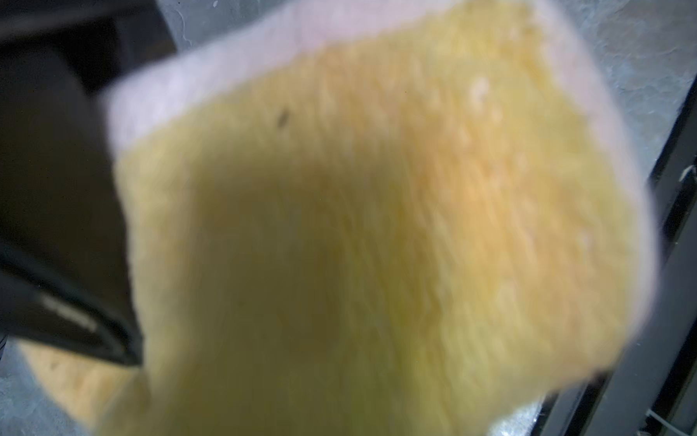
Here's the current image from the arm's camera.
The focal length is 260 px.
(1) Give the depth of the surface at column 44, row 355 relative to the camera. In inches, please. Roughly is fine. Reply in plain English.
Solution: Along the camera's viewing axis, the surface at column 44, row 355 is 3 in out.
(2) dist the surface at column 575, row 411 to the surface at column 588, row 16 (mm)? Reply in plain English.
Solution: The Euclidean distance from the surface at column 575, row 411 to the surface at column 588, row 16 measures 239 mm.
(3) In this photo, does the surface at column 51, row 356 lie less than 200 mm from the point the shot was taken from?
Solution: Yes
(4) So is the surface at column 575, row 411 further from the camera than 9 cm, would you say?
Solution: Yes
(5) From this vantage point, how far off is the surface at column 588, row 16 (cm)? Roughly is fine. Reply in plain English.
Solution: Looking through the camera, the surface at column 588, row 16 is about 19 cm away.
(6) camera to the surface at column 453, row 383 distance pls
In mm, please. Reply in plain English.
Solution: Looking through the camera, the surface at column 453, row 383 is about 72 mm away.
